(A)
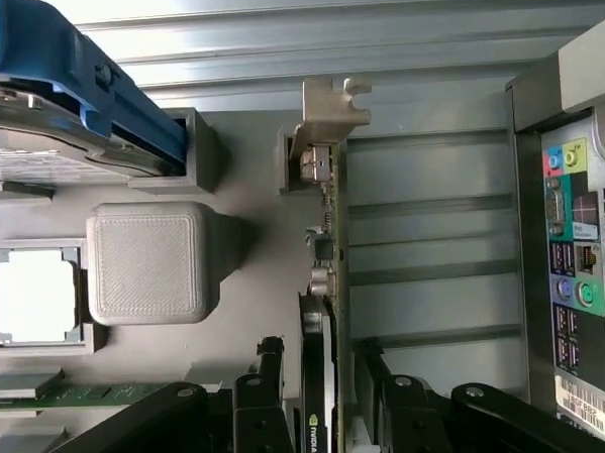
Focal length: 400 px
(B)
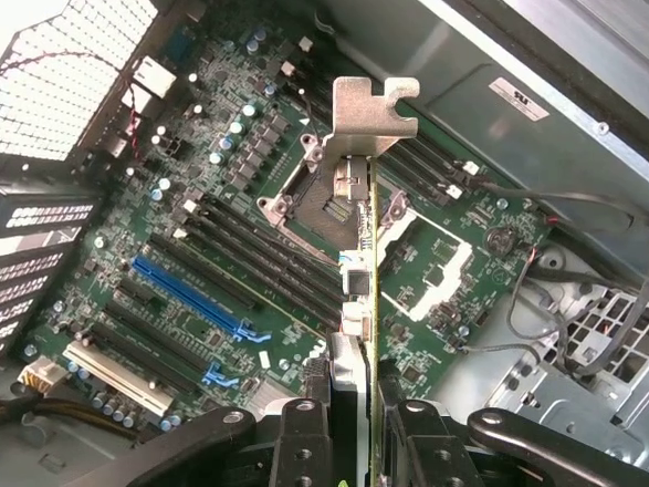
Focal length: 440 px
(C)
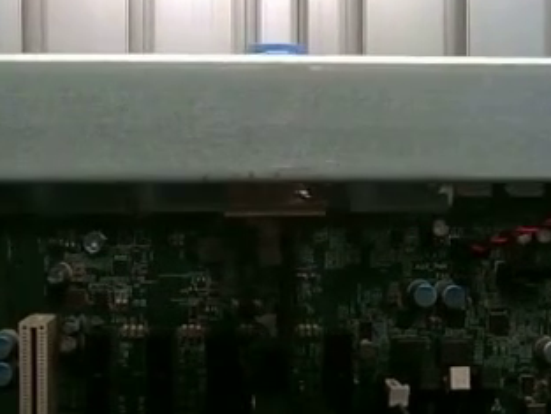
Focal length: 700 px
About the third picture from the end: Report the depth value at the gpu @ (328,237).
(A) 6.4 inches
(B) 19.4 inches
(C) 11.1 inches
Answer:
A
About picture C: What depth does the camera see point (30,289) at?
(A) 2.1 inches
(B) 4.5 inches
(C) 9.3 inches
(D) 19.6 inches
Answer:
C
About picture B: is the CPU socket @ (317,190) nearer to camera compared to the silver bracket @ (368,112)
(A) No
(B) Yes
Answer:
A
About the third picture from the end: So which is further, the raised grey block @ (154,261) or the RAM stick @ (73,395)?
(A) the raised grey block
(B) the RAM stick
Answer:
B
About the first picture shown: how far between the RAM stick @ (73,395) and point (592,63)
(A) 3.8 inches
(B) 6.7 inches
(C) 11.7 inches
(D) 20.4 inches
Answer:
C
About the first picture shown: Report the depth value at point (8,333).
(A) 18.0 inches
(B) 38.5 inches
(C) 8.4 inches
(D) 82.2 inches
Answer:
C
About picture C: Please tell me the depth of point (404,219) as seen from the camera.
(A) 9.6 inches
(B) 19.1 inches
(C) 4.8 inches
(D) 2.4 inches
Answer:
A
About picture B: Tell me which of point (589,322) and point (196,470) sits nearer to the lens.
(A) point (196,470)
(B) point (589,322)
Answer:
A
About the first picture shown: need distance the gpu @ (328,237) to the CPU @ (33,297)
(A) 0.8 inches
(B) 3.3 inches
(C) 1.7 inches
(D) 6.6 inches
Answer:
D
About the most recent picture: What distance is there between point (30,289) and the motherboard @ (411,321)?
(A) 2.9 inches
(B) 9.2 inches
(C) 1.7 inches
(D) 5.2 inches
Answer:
D
